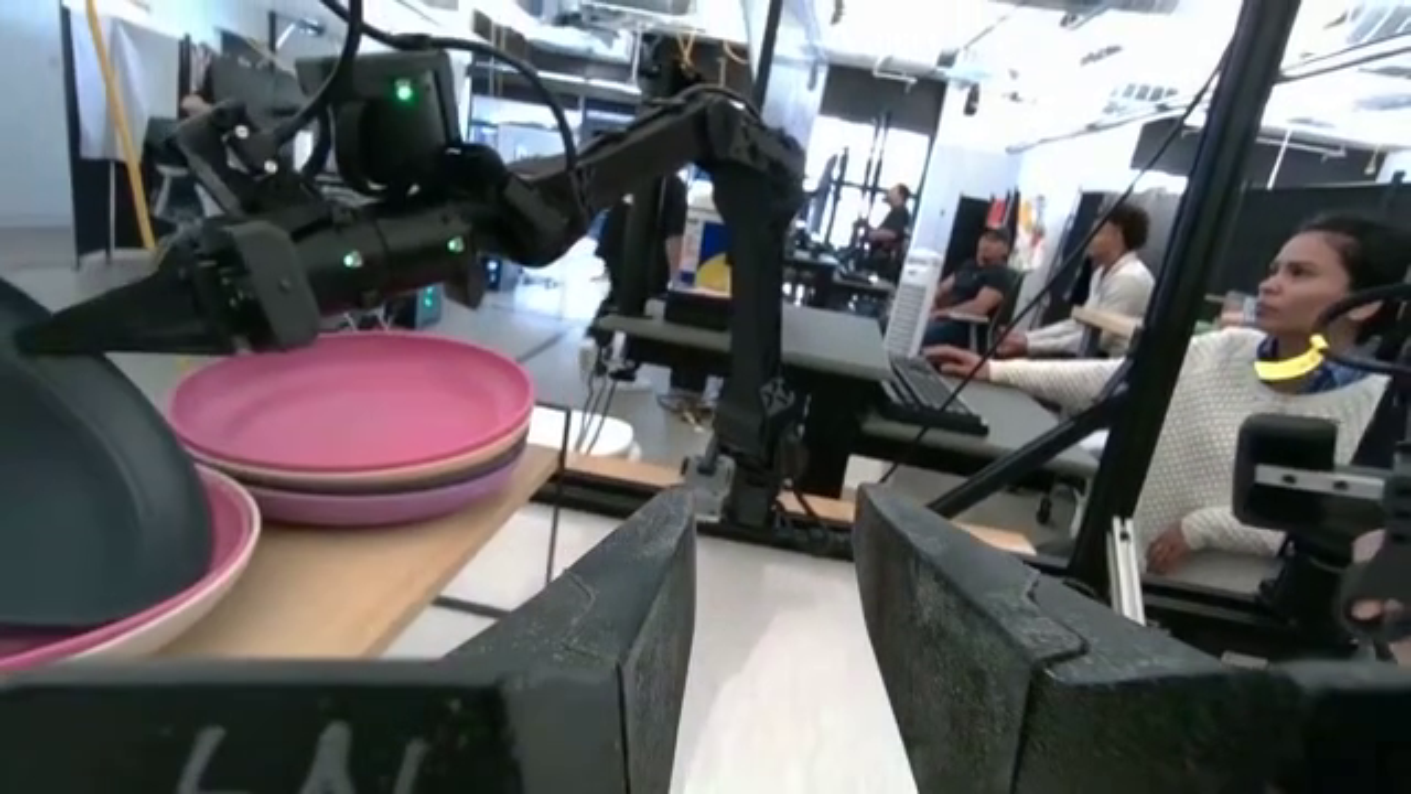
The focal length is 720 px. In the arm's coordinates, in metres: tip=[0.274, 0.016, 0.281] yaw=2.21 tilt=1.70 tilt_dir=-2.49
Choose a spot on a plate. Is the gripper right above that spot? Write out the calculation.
Plate: at (380, 400)
Spot straight below the gripper: below the image
Offset right in the image: about -0.211 m
Offset up in the image: about 0.338 m
Image right, in the arm's axes = (cos(yaw), sin(yaw)) = (cos(2.21), sin(2.21)) = (-0.597, 0.803)
Image up, in the arm's axes = (-sin(yaw), cos(yaw)) = (-0.803, -0.597)
Move = offset right * image right + offset up * image up = -0.211 * (-0.597, 0.803) + 0.338 * (-0.803, -0.597) = (-0.145, -0.371) m
Target = tip + move = (0.274, 0.016) + (-0.145, -0.371) = (0.129, -0.355) m
Distance to move = sqrt((-0.145)^2 + (-0.371)^2) = 0.398 m
Lined up (within 0.02 m)? 0.398 >= 0.02, so no
